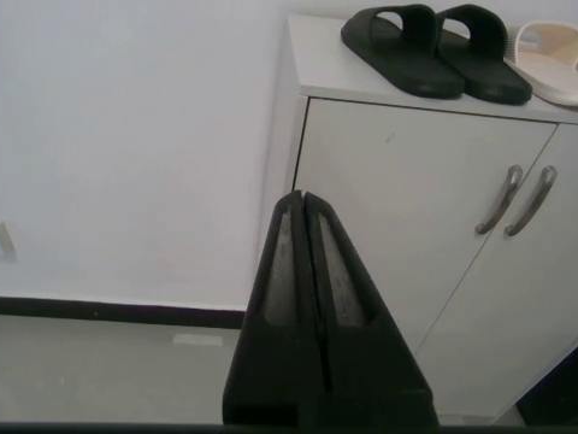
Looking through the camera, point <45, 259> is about 68 centimetres away.
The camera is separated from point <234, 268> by 73 centimetres.
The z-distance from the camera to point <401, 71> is 30 centimetres.
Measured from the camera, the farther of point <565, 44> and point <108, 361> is point <108, 361>.
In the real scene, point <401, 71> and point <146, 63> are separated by 34 centimetres, point to point.
